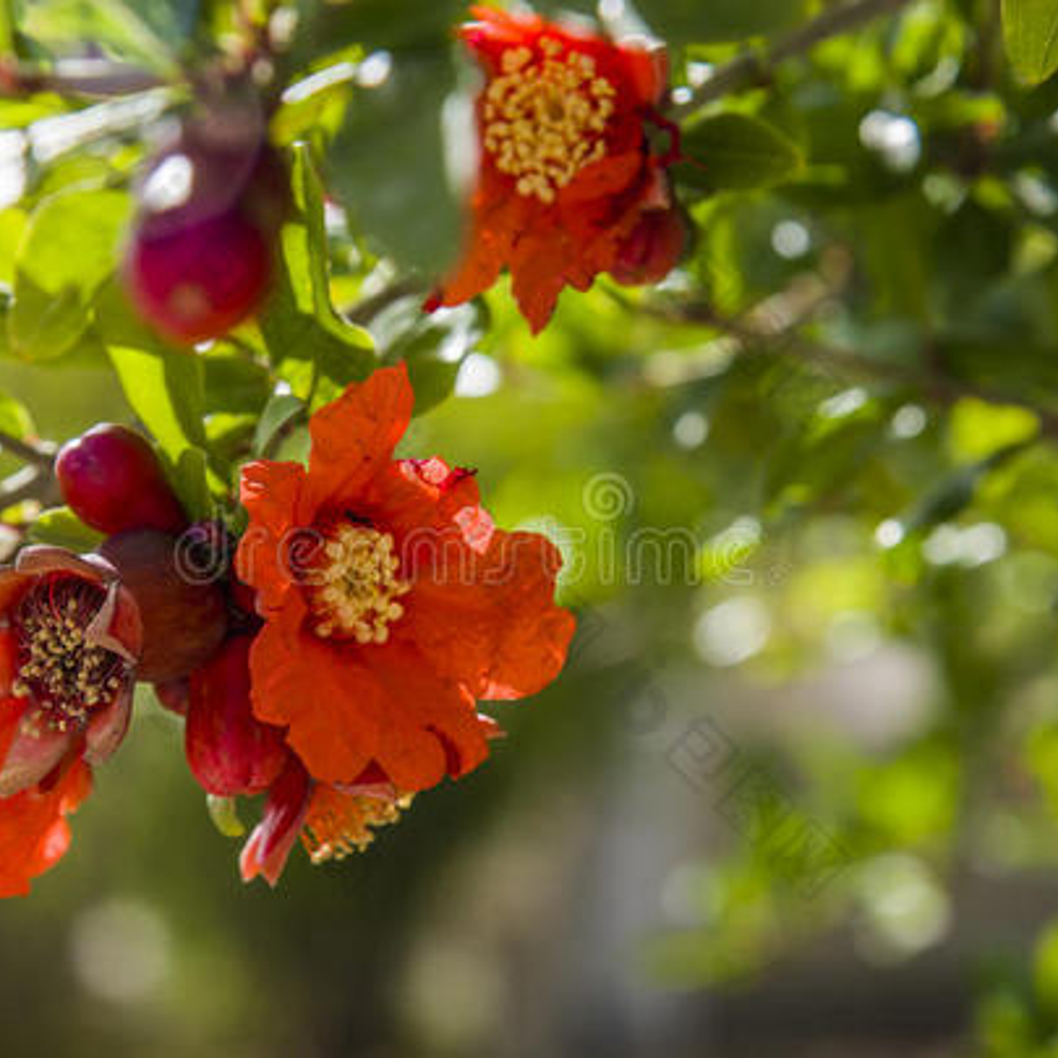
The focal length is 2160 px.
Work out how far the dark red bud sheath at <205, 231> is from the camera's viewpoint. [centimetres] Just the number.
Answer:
24.1
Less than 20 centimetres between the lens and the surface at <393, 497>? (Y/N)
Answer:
N
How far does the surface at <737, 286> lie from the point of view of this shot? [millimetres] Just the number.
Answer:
390
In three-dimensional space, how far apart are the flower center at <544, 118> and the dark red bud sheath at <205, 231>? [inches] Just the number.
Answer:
2.2
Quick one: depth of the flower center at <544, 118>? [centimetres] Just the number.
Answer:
27.5
